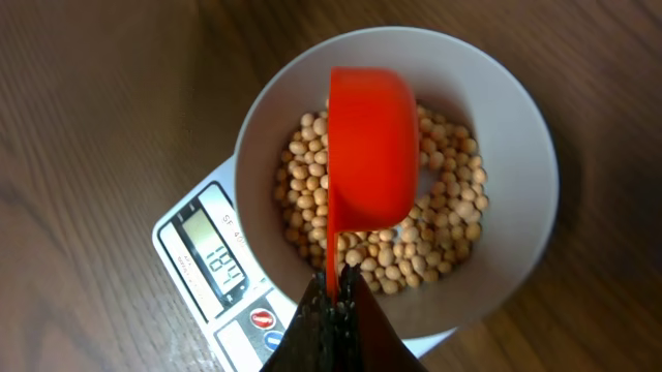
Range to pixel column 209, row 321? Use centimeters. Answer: Around 19.8 centimeters.
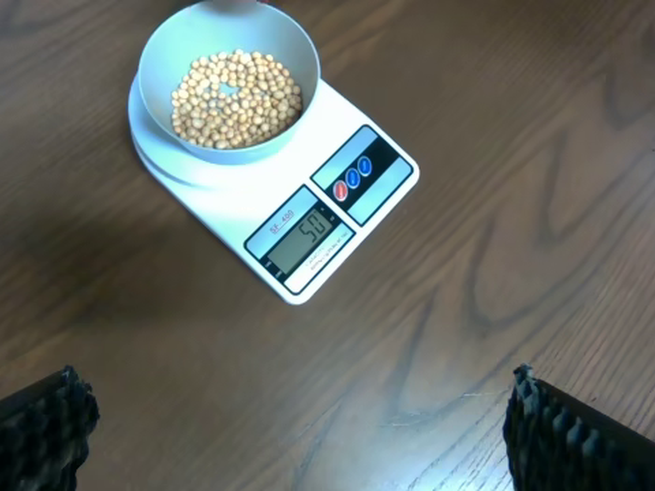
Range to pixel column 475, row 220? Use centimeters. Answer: Around 37.3 centimeters.
